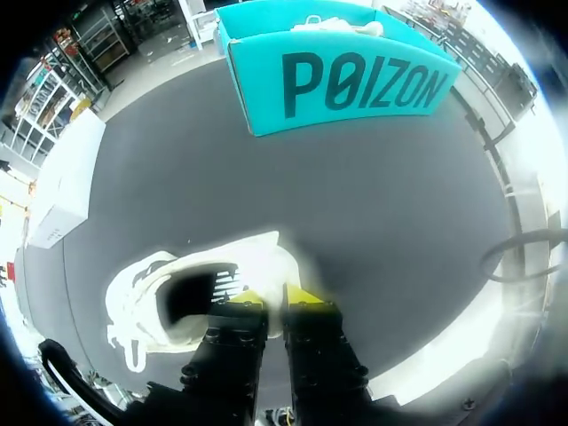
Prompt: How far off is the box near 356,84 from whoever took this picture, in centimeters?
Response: 19.0

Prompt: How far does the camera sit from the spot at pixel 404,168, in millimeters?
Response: 239

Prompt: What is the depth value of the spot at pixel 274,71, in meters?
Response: 0.156

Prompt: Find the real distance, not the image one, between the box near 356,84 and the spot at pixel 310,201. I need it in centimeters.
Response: 17.5

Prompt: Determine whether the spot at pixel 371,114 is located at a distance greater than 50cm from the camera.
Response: no

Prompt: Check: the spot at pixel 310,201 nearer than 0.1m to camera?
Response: no

